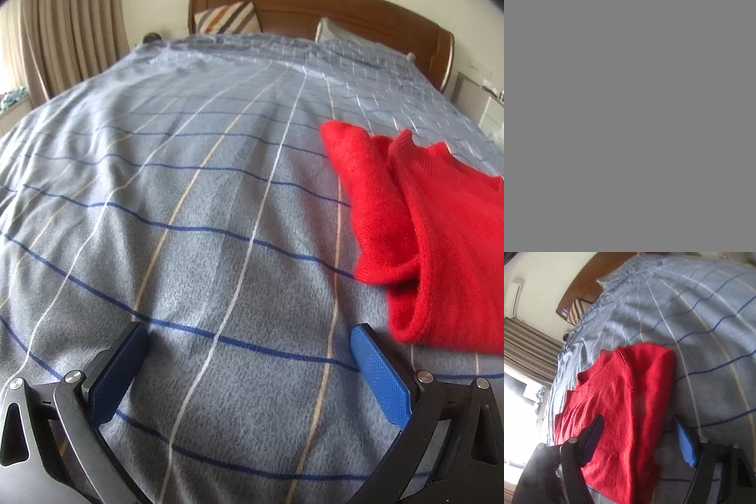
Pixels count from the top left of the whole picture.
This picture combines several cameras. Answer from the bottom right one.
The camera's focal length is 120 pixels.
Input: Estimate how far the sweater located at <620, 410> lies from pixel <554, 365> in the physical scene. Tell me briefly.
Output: Best guess: 230.7 centimetres.
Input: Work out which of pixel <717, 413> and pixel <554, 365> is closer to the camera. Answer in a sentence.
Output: That's pixel <717, 413>.
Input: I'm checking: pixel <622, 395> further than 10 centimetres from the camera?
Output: yes
